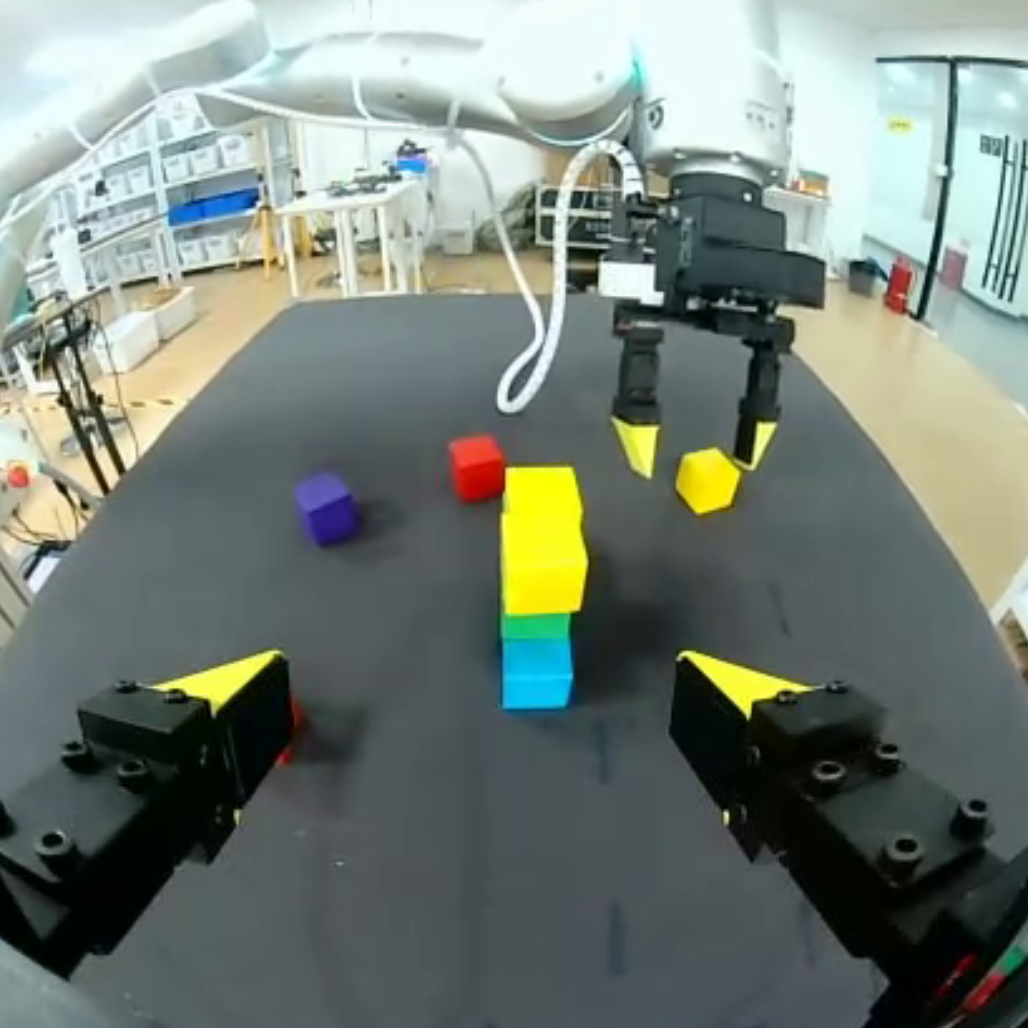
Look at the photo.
### How far off is the green cube at x=516, y=624 from whoever took this picture? Tell me briefly.
22.6 cm, roughly.

### From the blue cube at x=539, y=669, how far is the green cube at x=516, y=624? Tell me briefly.
roughly 2.3 cm

### narrower than 1.3 cm, the blue cube at x=539, y=669? Reply YES or NO.
NO.

### Distance, the yellow cube at x=705, y=481 to the red cube at x=476, y=456? Tell me briefly.
Approximately 15.3 cm.

### Find the distance between the yellow cube at x=705, y=481 and the camera. Tell me briefly.
Looks like 33.6 cm.

